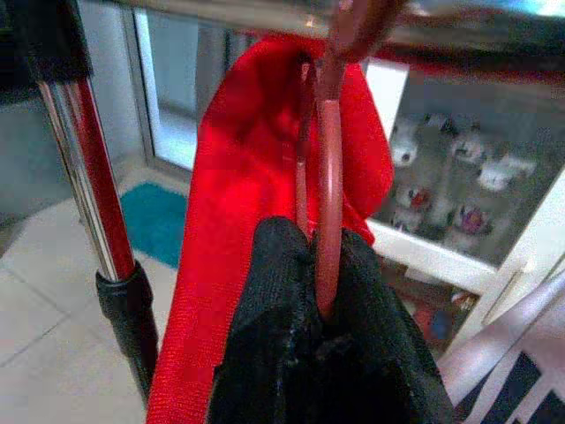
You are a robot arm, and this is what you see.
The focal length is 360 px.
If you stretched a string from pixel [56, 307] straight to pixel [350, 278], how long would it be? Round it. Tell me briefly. Estimated: 120 cm.
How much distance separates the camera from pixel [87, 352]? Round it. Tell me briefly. Depth: 93 cm.
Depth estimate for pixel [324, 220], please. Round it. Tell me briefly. About 7 cm from the camera.
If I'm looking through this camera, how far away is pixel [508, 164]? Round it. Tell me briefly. Roughly 56 cm from the viewpoint.
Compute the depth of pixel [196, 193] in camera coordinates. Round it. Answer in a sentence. That's 14 cm.
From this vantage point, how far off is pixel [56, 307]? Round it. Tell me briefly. Somewhere near 103 cm.
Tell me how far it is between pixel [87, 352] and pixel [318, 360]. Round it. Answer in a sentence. They're about 107 cm apart.
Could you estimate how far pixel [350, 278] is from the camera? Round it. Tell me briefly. 7 cm from the camera.
